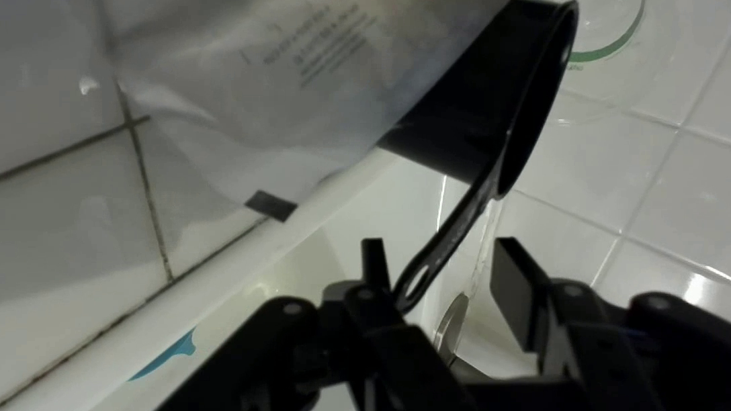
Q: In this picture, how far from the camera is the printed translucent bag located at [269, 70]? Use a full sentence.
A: Seen from the camera, the printed translucent bag located at [269, 70] lies at a depth of 0.140 metres.
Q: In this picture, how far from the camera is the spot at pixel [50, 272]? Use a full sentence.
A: Seen from the camera, the spot at pixel [50, 272] lies at a depth of 0.119 metres.
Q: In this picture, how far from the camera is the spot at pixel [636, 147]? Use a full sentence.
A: Seen from the camera, the spot at pixel [636, 147] lies at a depth of 0.419 metres.
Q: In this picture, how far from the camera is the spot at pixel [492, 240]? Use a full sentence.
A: Seen from the camera, the spot at pixel [492, 240] lies at a depth of 0.548 metres.
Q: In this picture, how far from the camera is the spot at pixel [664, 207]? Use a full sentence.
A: Seen from the camera, the spot at pixel [664, 207] lies at a depth of 0.429 metres.
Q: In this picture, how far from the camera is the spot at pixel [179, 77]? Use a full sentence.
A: Seen from the camera, the spot at pixel [179, 77] lies at a depth of 0.124 metres.
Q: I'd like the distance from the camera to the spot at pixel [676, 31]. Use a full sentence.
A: The spot at pixel [676, 31] sits 0.364 metres from the camera.
